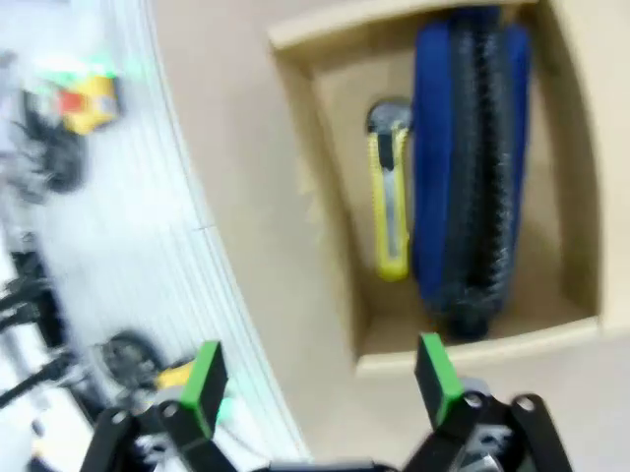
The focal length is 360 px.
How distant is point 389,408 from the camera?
0.35 meters

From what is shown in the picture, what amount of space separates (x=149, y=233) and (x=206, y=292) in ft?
0.45

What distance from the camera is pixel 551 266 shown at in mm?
259

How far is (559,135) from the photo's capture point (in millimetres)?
214

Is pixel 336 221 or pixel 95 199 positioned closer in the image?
pixel 336 221

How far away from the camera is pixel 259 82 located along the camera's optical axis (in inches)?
11.51

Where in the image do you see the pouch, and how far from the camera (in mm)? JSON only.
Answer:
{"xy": [472, 167], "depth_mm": 176}

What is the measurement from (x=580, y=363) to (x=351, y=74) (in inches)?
13.71

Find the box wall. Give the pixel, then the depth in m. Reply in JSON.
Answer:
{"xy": [330, 226], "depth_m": 0.239}

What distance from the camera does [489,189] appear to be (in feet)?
0.58

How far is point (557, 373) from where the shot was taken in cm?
28.1

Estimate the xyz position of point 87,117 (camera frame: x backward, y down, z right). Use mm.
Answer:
(-451, -197, -356)

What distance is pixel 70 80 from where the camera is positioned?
44.3 centimetres

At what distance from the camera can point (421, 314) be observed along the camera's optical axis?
28.1 cm

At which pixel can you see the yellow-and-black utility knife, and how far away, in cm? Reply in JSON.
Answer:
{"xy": [389, 210], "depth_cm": 29.2}

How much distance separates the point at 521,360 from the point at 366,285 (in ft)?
0.56

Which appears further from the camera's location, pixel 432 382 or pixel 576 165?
pixel 576 165

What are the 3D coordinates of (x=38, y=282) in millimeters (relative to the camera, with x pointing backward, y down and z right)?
(-647, 91, -643)

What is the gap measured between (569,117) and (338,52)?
176mm

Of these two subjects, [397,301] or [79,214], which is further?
[79,214]
